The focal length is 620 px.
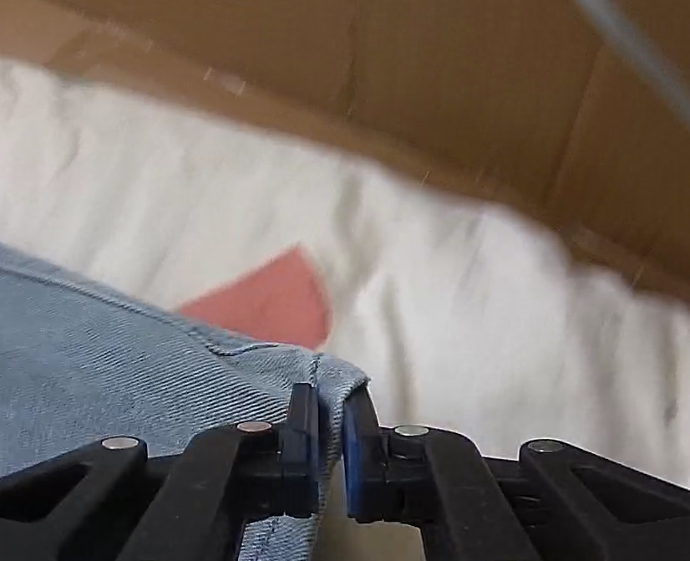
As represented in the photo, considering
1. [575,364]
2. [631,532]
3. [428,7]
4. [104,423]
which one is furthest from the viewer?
[428,7]

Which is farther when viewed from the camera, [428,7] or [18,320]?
[428,7]

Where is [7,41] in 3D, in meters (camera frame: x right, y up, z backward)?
(-0.265, 0.185, -0.411)

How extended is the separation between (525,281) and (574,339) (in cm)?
3.3

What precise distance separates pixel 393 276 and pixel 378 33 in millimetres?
125

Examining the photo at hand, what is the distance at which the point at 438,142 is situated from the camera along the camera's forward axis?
1.045 feet

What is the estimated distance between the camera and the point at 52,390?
0.192 metres

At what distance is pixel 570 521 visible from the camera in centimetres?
7.4

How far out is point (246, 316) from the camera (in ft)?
0.840

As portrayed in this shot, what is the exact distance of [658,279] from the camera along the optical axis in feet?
0.891

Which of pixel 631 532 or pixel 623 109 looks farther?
pixel 623 109

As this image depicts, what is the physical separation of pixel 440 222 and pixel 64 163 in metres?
0.199

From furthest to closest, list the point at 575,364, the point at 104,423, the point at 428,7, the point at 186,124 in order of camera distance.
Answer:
the point at 186,124
the point at 428,7
the point at 575,364
the point at 104,423

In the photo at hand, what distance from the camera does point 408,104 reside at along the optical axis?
0.314 metres

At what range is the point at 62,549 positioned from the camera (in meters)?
0.062

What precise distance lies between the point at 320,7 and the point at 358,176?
0.311 ft

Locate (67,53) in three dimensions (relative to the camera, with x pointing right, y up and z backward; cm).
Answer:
(-20.2, 16.3, -39.9)

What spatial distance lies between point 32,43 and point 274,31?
0.701ft

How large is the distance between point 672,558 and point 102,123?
1.126 ft

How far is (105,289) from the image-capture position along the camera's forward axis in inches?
8.48

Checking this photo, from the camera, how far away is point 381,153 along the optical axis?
33.4 centimetres

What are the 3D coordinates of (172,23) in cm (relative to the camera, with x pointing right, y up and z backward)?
(-11.6, 17.1, -38.2)
